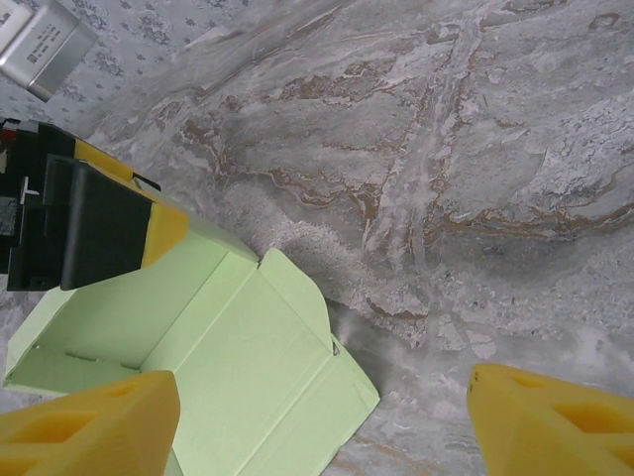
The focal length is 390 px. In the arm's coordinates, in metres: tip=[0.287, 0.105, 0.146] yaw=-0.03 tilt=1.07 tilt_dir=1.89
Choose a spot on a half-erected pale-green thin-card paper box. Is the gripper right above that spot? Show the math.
Half-erected pale-green thin-card paper box: at (273, 392)
Where the gripper would land: (466, 421)
Error right in the picture ≈ -0.120 m
Error up in the picture ≈ 0.025 m
Picture right, in the arm's axes = (cos(yaw), sin(yaw)) = (cos(-0.03), sin(-0.03)) = (1.000, -0.030)
Picture up, in the arm's axes = (-sin(yaw), cos(yaw)) = (0.030, 1.000)
Move = error right · picture right + error up · picture up = -0.120 · (1.000, -0.030) + 0.025 · (0.030, 1.000) = (-0.119, 0.029) m
Goal = tip + move = (0.287, 0.105) + (-0.119, 0.029) = (0.168, 0.134) m
Distance to move = √((-0.119)² + 0.029²) = 0.122 m
Lined up (within 0.02 m)? 0.122 ≥ 0.02, so no
